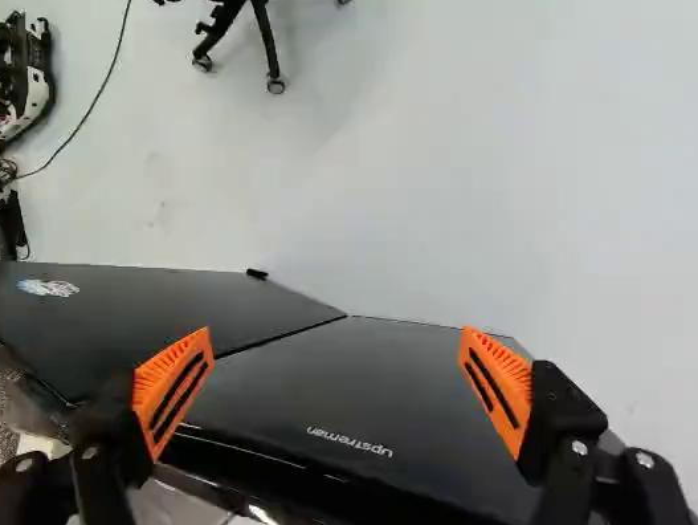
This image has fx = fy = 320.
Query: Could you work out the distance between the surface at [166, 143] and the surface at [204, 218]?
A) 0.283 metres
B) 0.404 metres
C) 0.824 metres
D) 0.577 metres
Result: B
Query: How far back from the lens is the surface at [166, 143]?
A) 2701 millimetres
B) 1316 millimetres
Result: B
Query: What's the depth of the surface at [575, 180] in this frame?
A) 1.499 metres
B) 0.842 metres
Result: B
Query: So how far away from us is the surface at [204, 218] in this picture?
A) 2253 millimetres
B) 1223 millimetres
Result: B
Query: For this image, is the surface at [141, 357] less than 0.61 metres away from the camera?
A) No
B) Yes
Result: B
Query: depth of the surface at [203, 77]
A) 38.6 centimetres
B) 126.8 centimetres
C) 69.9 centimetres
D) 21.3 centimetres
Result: B
